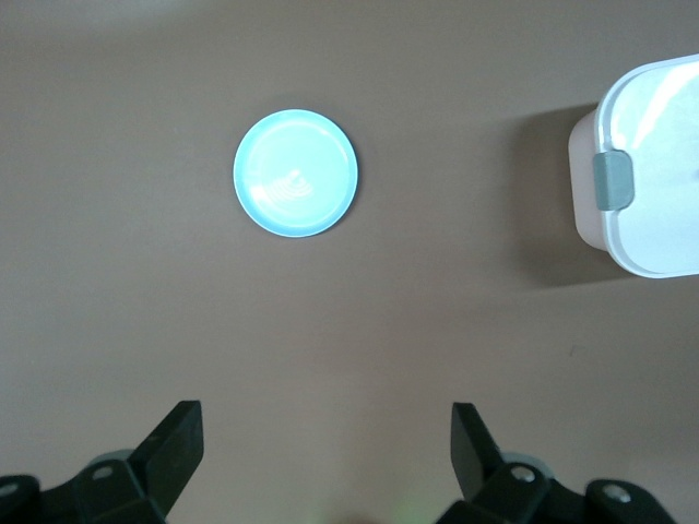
### Tell me the distance from the viewpoint to the spot at (390, 462).
~27.4 inches

### Depth of the spot at (419, 49) from the viewer?
~24.1 inches

### Which of the spot at (386, 471) and the spot at (655, 86) is at the front, depth-wise?
The spot at (655, 86)

